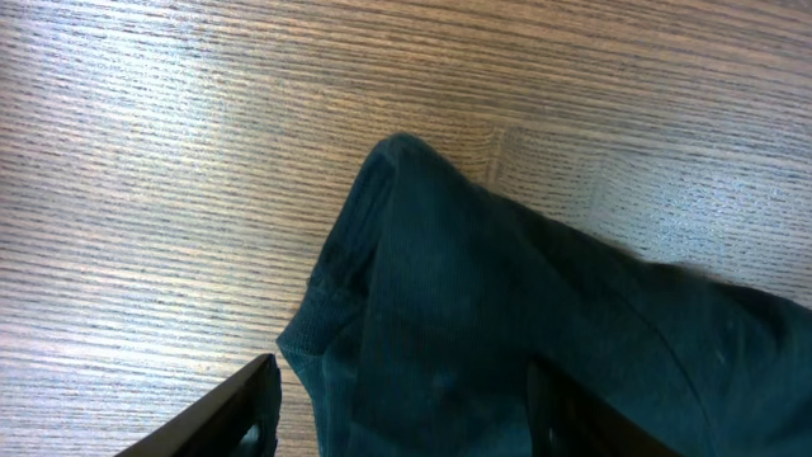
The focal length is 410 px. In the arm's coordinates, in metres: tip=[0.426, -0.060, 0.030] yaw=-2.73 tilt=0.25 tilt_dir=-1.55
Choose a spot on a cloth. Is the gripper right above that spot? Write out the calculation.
Cloth: at (463, 291)
Spot straight below the gripper: (395, 331)
Gap right in the image: about 0.018 m
Gap up in the image: about 0.012 m
Image right, in the arm's axes = (cos(yaw), sin(yaw)) = (cos(-2.73), sin(-2.73)) = (-0.916, -0.400)
Image up, in the arm's axes = (-sin(yaw), cos(yaw)) = (0.400, -0.916)
Move = gap right * image right + gap up * image up = 0.018 * (-0.916, -0.400) + 0.012 * (0.400, -0.916) = (-0.012, -0.018) m
Target = tip + move = (0.426, -0.060) + (-0.012, -0.018) = (0.414, -0.078) m
Length of the move = sqrt((-0.012)^2 + (-0.018)^2) = 0.022 m
Lined up (within 0.02 m)? 0.022 >= 0.02, so no
